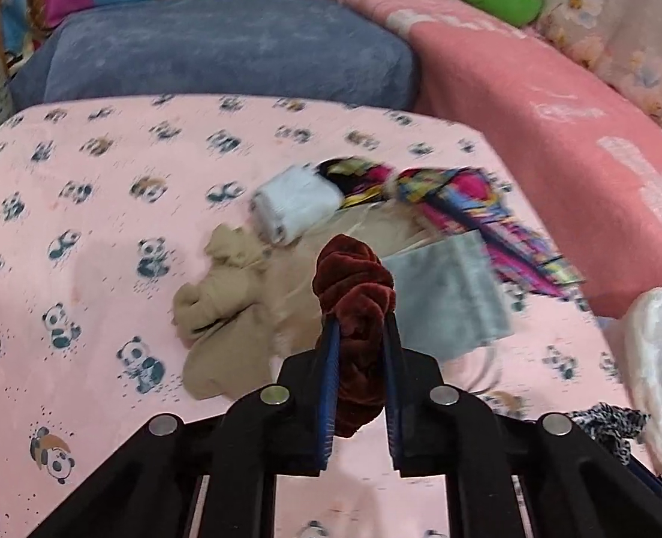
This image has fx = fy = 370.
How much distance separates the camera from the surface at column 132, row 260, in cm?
24.9
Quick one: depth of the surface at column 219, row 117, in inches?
14.5
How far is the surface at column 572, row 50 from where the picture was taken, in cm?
86.0
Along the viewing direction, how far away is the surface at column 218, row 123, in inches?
14.2
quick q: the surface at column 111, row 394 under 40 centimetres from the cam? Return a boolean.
true
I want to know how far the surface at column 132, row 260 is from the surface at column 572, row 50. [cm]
131.9
